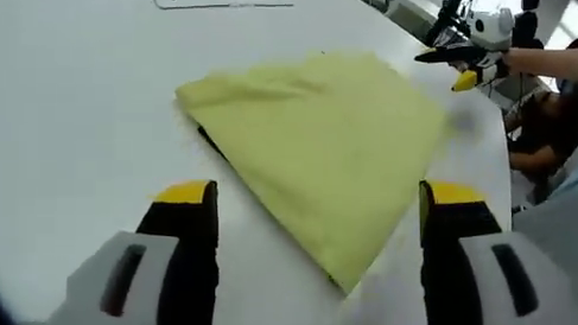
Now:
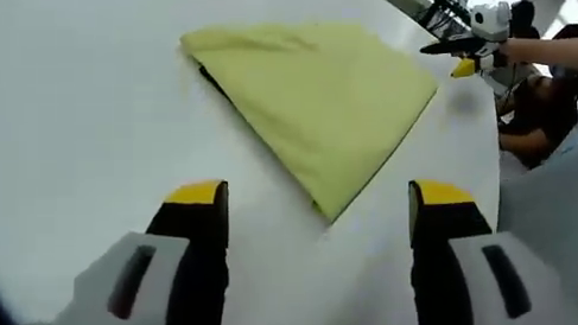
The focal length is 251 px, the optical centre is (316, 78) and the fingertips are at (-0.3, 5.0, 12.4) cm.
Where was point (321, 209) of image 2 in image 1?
[336, 283]
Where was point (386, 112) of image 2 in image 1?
[401, 160]
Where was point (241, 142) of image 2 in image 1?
[245, 207]
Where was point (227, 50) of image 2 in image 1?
[227, 104]
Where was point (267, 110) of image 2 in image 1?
[275, 179]
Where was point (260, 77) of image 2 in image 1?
[265, 135]
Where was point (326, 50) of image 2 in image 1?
[334, 91]
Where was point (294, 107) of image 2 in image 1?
[304, 169]
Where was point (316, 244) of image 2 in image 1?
[330, 314]
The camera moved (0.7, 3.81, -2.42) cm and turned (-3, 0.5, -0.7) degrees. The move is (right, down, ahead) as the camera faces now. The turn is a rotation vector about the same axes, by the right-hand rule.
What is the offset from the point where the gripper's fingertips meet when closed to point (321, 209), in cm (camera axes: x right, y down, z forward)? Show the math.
In image 1: (336, 283)
Lens distortion: too large to triangulate
Depth by eye: about 15.8 cm
Right of the camera: about 0.4 cm
Down from the camera: about 9.2 cm
From the fingertips = (right, down, depth) - fingertips = (0.4, 9.2, 15.8) - (-0.3, 5.0, 12.4) = (0.7, 4.2, 3.4) cm
Between the fingers? no
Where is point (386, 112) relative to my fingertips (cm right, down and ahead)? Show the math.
In image 1: (401, 160)
Lens distortion: too large to triangulate
Depth by eye: about 28.8 cm
Right of the camera: about 8.4 cm
Down from the camera: about 4.0 cm
From the fingertips = (right, down, depth) - fingertips = (8.4, 4.0, 28.8) - (-0.3, 5.0, 12.4) = (8.7, -1.0, 16.4) cm
Between the fingers? no
